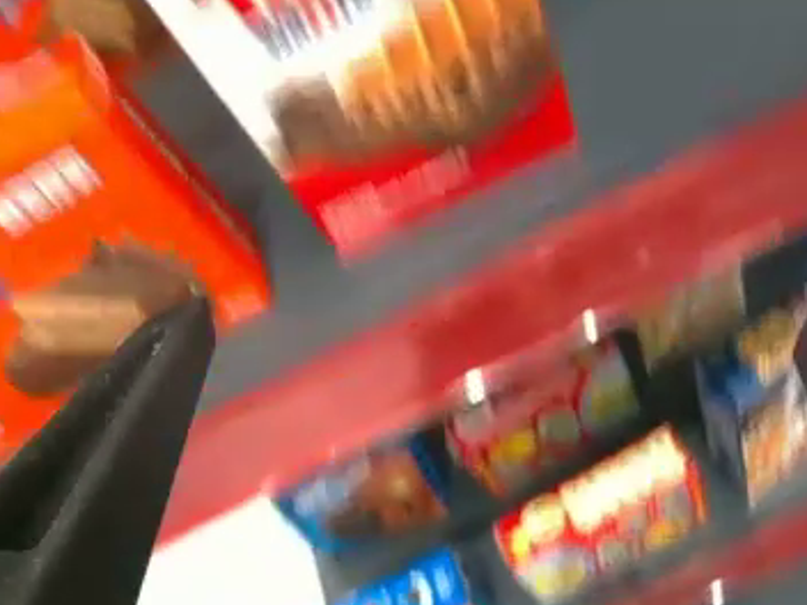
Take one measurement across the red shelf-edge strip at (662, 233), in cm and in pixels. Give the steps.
Real span ≈ 3.9 cm
Opposite edges: (636, 181), (684, 277)
Span in pixels = √((684 − 636)² + (277 − 181)²) = 107 px
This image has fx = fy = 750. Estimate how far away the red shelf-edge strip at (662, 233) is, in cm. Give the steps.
Depth = focal length × real span / span in pixels = 750 × 3.9 / 107 = 27.3 cm
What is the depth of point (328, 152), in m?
0.235
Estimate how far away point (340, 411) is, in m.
0.272
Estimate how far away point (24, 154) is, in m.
0.205
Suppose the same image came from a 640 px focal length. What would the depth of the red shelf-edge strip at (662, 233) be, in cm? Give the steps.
Depth = focal length × real span / span in pixels = 640 × 3.9 / 107 = 23.3 cm
